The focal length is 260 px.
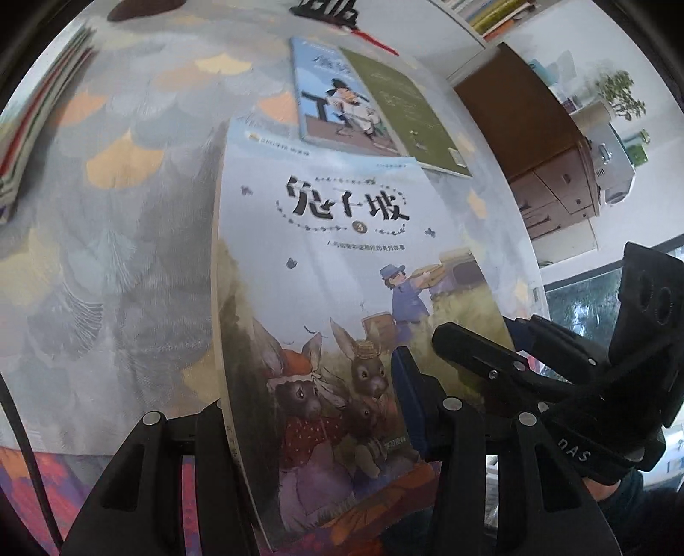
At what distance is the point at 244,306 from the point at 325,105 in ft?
0.670

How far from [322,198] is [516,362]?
148mm

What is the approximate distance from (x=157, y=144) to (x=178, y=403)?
159 mm

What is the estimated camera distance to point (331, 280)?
14.1 cm

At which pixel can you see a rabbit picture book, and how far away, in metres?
[342, 265], 0.148 metres

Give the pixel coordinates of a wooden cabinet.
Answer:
(546, 149)

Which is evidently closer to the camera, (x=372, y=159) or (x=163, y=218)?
(x=163, y=218)

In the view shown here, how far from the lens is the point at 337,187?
176mm

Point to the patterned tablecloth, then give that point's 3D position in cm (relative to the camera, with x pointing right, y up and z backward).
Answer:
(128, 257), at (-11.3, 1.4, -10.6)

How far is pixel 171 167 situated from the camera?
0.128 meters

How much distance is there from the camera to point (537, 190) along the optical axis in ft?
1.916

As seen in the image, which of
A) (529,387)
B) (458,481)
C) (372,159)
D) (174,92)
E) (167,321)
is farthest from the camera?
(372,159)

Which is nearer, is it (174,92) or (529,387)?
(529,387)

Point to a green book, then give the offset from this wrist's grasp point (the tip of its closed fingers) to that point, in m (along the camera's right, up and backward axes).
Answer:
(406, 111), offset (0.086, 0.253, -0.144)

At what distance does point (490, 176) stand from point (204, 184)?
1.533ft

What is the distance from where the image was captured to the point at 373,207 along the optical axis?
184mm

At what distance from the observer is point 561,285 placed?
1.428 meters

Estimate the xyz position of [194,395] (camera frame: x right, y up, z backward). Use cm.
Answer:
(-7.4, -5.7, -11.0)

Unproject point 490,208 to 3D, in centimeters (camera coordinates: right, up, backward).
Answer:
(23.1, 11.5, -34.2)

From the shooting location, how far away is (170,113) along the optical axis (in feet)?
0.432

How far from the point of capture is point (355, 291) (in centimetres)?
14.5
